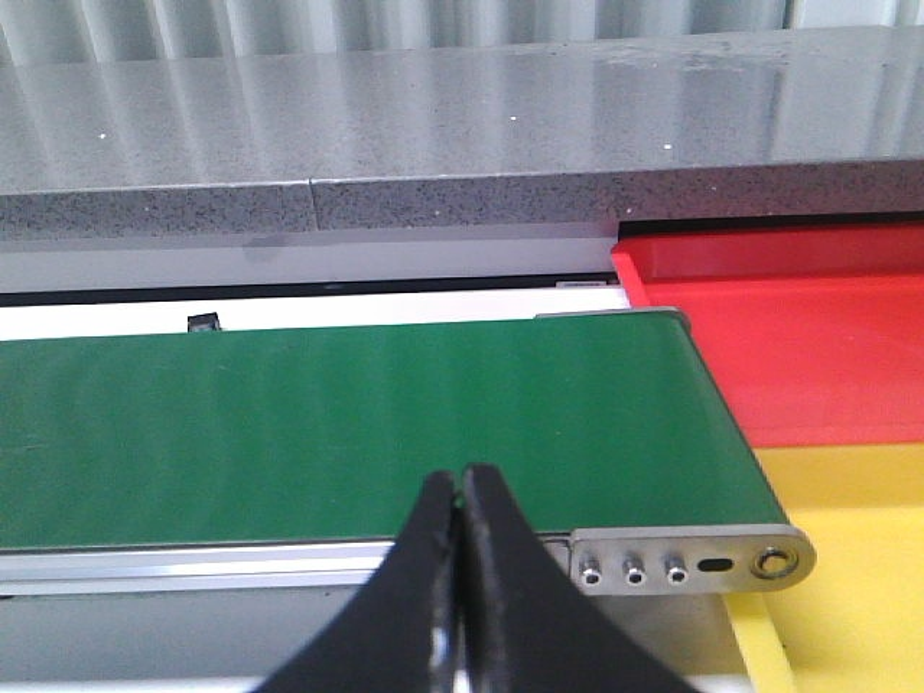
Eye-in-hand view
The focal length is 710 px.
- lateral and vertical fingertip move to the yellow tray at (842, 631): Right 144 millimetres and down 134 millimetres.
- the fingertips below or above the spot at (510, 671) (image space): Above.
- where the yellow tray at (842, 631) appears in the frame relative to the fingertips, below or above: Below.
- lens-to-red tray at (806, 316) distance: 486 millimetres.
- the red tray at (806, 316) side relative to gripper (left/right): Right.
